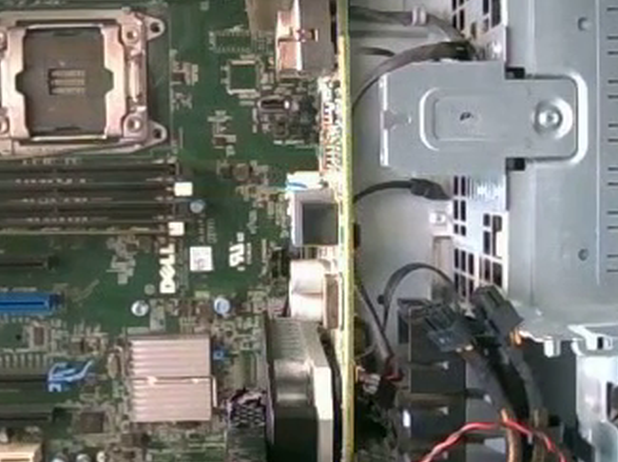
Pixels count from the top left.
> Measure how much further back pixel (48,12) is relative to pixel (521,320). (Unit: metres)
0.06 m
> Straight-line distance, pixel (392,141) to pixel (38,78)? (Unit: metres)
0.19 m
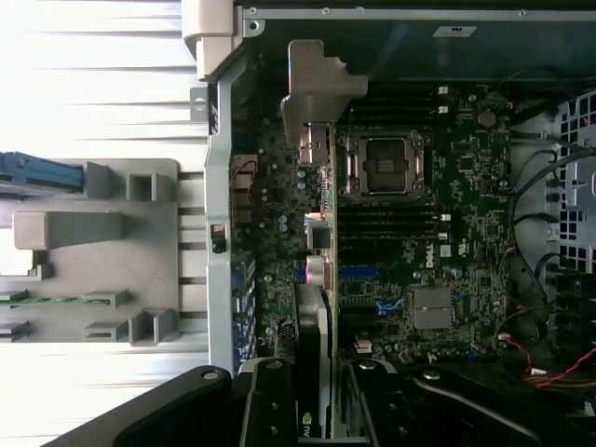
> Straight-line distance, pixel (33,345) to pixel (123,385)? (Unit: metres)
0.11 m
